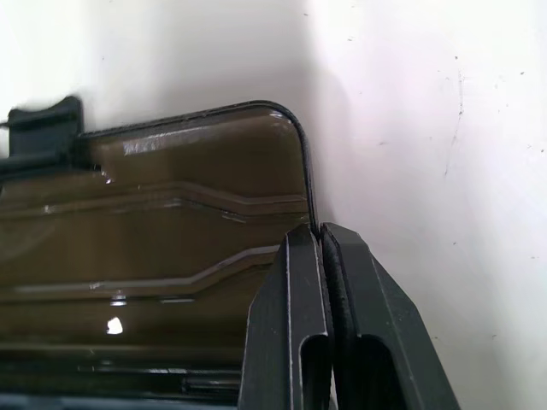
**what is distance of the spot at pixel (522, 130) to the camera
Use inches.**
approx. 3.7 in

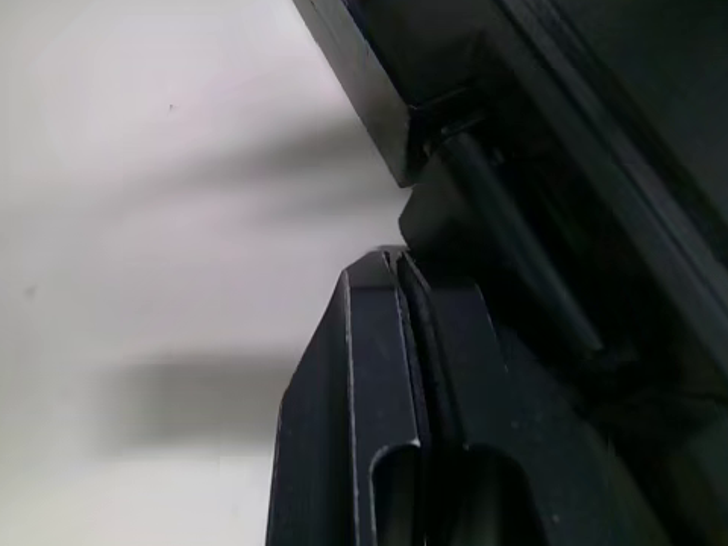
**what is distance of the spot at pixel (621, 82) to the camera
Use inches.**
approx. 3.0 in

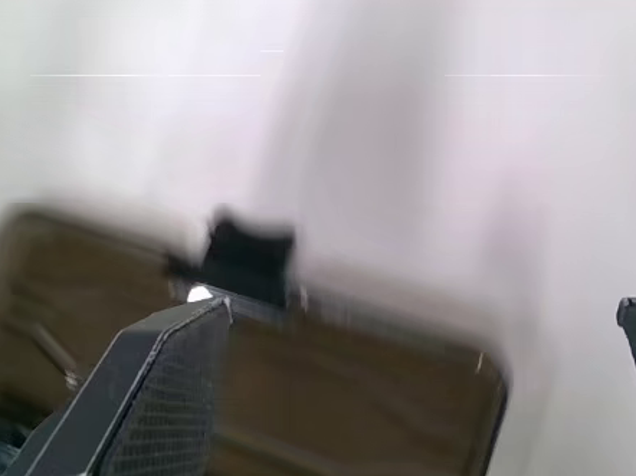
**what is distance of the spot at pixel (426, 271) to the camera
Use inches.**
approx. 7.1 in

